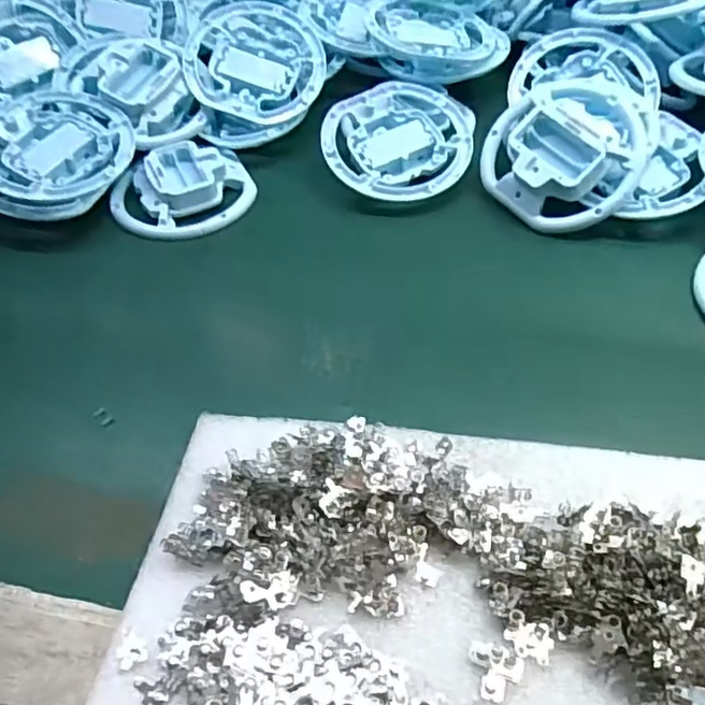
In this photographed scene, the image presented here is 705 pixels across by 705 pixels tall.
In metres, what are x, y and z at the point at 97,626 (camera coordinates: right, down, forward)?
(-0.109, 0.117, 0.290)

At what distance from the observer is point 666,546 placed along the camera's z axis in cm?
28.4

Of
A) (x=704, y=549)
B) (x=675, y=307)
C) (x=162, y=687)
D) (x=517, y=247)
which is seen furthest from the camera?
(x=517, y=247)

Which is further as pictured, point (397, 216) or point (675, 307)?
point (397, 216)

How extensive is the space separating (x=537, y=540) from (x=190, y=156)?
36.7 cm

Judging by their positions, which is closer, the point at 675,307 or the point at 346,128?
the point at 675,307

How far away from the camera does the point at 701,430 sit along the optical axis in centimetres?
36.6

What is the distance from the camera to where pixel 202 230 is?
0.471 metres

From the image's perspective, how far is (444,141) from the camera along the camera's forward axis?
1.630ft

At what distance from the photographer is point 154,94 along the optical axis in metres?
0.503

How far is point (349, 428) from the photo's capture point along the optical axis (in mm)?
337

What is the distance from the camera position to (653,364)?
389 mm

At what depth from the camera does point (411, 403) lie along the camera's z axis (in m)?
0.371

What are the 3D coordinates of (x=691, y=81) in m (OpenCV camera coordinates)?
(0.243, -0.195, 0.486)

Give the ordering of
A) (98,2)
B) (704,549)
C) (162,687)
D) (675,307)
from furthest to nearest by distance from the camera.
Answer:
(98,2), (675,307), (704,549), (162,687)

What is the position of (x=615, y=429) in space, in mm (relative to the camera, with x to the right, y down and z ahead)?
(145, 42, 373)

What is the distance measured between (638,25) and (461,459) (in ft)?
1.322

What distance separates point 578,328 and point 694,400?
0.245ft

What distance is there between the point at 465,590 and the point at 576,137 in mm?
306

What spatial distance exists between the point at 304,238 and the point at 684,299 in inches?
9.44

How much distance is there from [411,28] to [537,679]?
494mm

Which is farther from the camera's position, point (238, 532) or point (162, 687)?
point (238, 532)

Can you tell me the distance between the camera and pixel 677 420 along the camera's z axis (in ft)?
1.219
